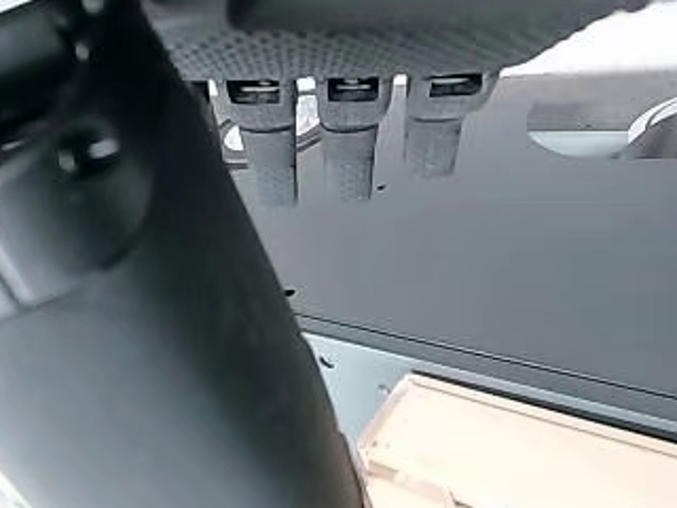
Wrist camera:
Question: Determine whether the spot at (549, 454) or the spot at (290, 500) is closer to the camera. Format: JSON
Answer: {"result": "spot at (290, 500)"}

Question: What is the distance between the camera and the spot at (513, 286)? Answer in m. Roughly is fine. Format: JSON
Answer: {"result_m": 0.47}

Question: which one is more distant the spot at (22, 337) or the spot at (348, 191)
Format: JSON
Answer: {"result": "spot at (348, 191)"}

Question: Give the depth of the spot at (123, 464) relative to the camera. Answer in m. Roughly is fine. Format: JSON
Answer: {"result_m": 0.07}

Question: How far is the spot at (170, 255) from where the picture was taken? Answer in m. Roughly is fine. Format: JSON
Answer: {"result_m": 0.06}

